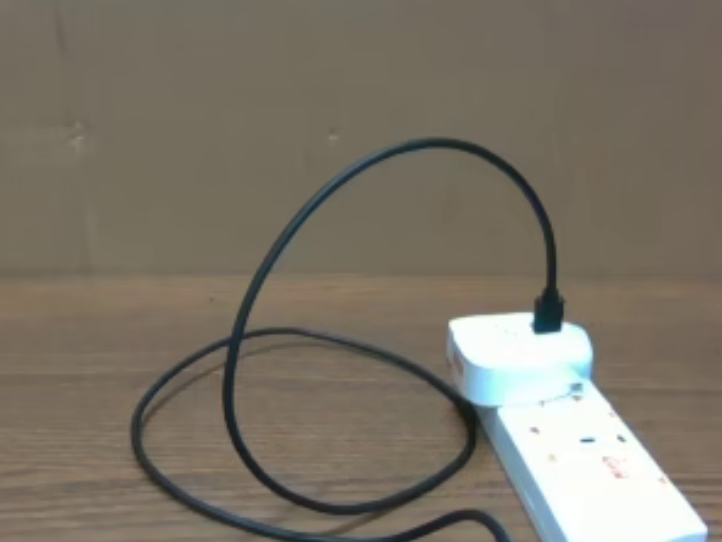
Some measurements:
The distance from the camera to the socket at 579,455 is 15.1in.
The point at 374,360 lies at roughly 20.1in from the camera.
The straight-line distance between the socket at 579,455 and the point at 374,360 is 6.3in.
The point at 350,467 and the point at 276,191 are 10.4in apart.
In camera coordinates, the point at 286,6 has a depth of 21.8in.
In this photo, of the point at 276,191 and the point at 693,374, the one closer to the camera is the point at 693,374.
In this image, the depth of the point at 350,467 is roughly 16.0in.
